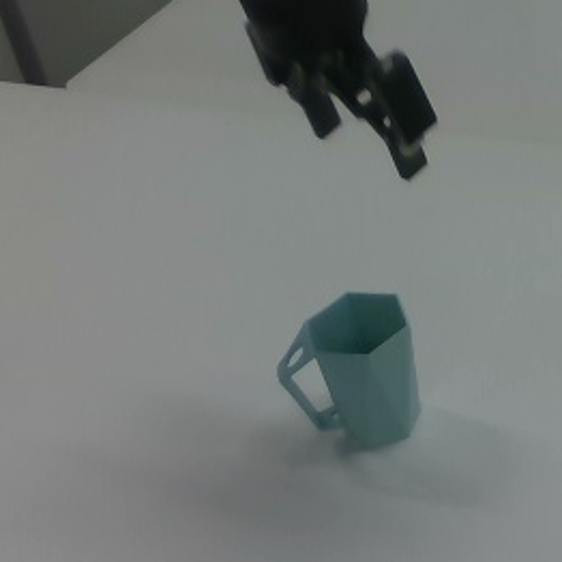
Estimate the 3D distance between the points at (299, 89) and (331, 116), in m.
0.050
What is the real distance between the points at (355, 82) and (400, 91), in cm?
3.5
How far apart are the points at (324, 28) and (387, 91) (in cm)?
5.3
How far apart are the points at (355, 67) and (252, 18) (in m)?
0.070
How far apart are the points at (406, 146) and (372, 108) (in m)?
0.035
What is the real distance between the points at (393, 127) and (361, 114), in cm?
2.5
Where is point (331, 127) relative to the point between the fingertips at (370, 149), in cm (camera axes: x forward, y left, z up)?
2.7, 2.9, 1.7
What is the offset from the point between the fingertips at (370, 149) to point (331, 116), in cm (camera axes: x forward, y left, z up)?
2.3, 2.9, 2.4
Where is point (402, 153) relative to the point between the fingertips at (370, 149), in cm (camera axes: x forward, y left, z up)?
-5.0, -2.5, -0.5
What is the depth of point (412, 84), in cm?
81.2
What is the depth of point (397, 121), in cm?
81.4
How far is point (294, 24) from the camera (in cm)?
78.7
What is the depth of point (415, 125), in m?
0.825
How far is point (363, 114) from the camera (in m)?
0.832
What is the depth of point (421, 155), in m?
0.861
